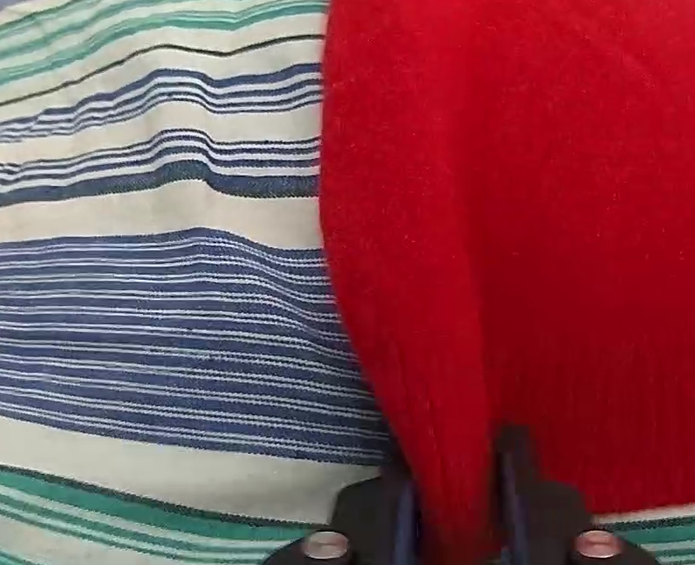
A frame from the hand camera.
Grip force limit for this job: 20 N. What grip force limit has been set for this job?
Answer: 20 N
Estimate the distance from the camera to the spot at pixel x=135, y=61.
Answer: 17.0 cm
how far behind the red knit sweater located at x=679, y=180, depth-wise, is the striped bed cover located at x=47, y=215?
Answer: 3.2 cm
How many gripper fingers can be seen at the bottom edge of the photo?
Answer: There are two gripper fingers at the bottom edge.
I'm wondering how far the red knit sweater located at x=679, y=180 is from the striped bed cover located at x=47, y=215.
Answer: 16.9 cm
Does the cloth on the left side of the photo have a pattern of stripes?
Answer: Yes, it does.
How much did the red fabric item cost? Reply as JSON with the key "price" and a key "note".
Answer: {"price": null, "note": "The photo doesn't show what it cost, so I can't tell."}
